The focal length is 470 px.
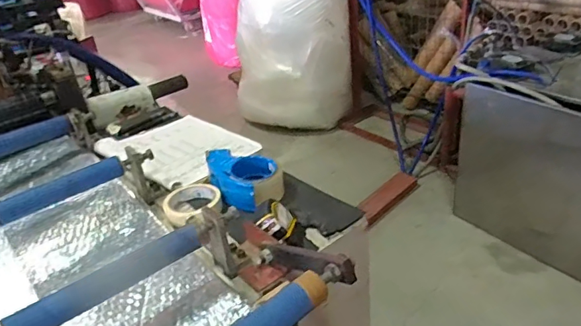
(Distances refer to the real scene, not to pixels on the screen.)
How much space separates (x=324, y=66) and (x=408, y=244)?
1.137 metres

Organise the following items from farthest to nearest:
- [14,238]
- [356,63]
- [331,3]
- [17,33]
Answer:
[356,63] > [331,3] > [17,33] > [14,238]

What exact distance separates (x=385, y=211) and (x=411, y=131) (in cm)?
108.0

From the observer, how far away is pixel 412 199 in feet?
5.982

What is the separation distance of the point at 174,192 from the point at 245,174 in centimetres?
12.5

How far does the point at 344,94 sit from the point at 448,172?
2.690 ft

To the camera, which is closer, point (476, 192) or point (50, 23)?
point (50, 23)

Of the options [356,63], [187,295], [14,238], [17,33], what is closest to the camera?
[187,295]

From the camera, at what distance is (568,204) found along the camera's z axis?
1456mm

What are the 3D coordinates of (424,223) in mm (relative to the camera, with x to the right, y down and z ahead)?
(524, 234, 1784)

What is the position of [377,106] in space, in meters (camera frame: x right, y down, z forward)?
(0.509, -0.329, 2.709)

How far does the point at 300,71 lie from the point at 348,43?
1.069 ft

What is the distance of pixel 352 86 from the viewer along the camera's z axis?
2.706 meters

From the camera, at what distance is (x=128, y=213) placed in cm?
81.0

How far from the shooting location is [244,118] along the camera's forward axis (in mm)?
2868

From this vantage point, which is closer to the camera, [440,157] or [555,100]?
[555,100]

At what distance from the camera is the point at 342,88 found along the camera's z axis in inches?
103.47

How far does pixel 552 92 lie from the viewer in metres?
1.489

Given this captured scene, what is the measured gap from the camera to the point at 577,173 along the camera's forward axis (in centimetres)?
137.1

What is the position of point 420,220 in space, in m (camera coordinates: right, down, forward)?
(0.506, 0.223, 1.785)

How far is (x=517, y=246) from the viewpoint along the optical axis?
1701 millimetres

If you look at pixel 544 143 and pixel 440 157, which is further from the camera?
pixel 440 157

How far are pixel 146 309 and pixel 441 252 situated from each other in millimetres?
1362
